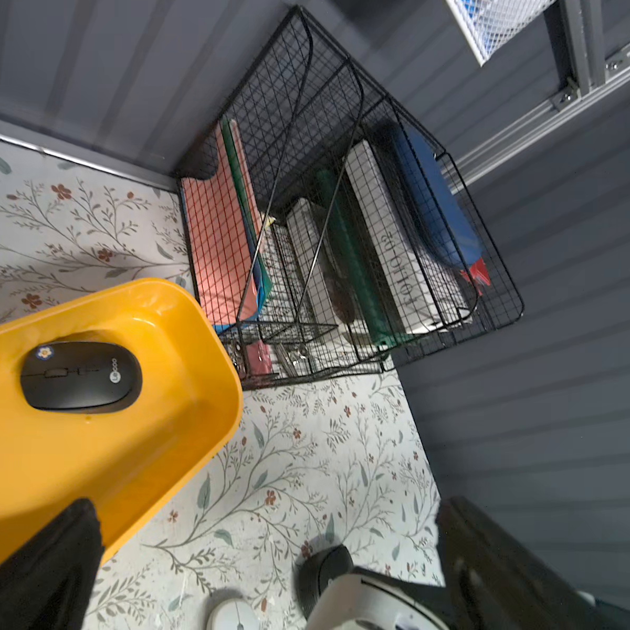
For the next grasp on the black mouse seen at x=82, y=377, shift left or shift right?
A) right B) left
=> B
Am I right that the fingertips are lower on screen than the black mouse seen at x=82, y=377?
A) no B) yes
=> B
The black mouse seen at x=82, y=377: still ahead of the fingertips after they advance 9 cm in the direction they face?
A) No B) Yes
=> B
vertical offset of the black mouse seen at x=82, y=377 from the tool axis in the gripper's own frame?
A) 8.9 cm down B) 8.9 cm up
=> A
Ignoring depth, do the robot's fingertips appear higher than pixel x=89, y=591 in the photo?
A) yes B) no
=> A
